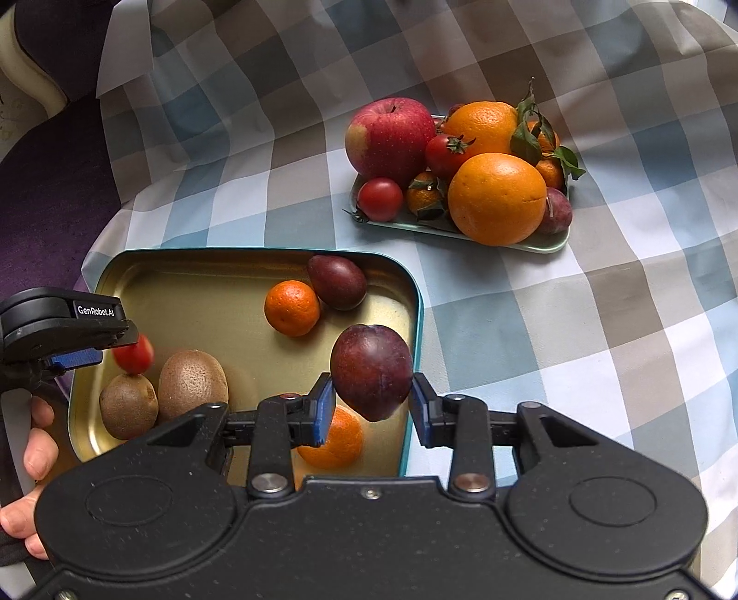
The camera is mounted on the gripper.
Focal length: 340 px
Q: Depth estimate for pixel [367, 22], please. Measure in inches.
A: Around 10.8 in
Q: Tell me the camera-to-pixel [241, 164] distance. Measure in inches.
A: Around 14.1 in
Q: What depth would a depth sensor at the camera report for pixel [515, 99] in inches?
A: Around 11.3 in
